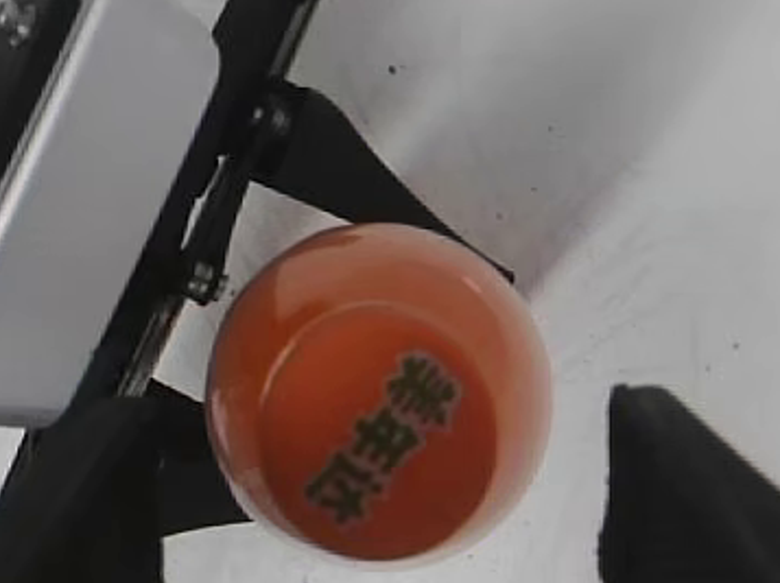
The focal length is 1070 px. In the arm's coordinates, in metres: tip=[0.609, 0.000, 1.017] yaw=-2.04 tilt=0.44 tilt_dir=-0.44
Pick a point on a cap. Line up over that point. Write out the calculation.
Cap: pixel (381, 424)
Where the gripper would land: (384, 447)
Gap right in the picture ≈ 0.000 m
Gap up in the picture ≈ 0.002 m
Picture right, in the arm's axes = (cos(yaw), sin(yaw)) = (cos(-2.04), sin(-2.04)) = (-0.452, -0.892)
Picture up, in the arm's axes = (-sin(yaw), cos(yaw)) = (0.892, -0.452)
Move = gap right × picture right + gap up × picture up = 0.000 × (-0.452, -0.892) + 0.002 × (0.892, -0.452) = (0.002, -0.001) m
New position = tip + move = (0.609, 0.000) + (0.002, -0.001) = (0.611, -0.001) m
Length of the move = √(0.002² + (-0.001)²) = 0.002 m
Lined up to begin with (within 0.02 m)? 0.002 < 0.02, so yes
